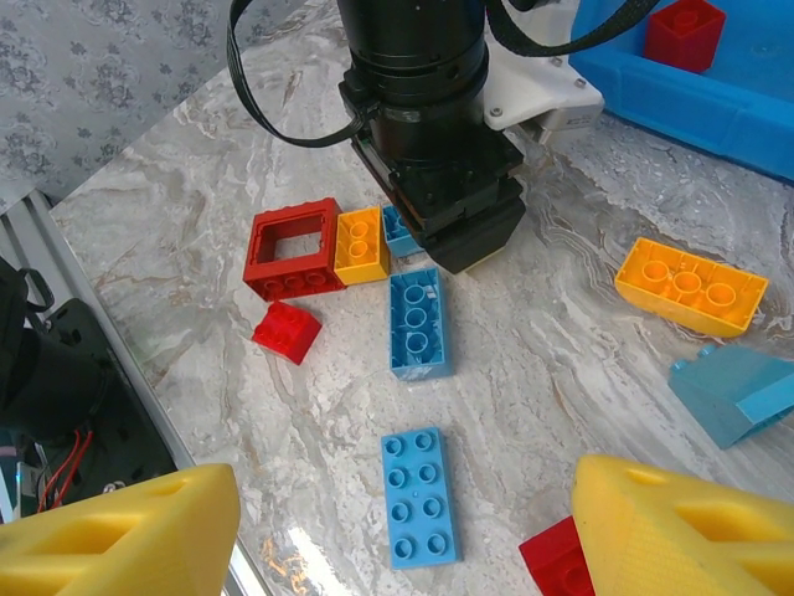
If the long blue lego at (418,320) stays put and the small red lego at (288,332) is nudged so they touch, which way is the small red lego at (288,332) nudged, right or left, as the camera sees it?
a) left
b) right
b

Viewing this photo the right way up, on which side of the flat light blue lego at (418,497) does the orange lego at (687,286) appear: right or left?
a) left
b) right
b

Are both of these false from the camera's view: 'the orange lego at (687,286) is right of the gripper' and 'the gripper is left of the orange lego at (687,286)'?
a) no
b) yes
a

With the origin at the long blue lego at (418,320) and x increasing to the left in the image, is the small red lego at (288,332)'s x coordinate negative or positive?
a) negative
b) positive
b

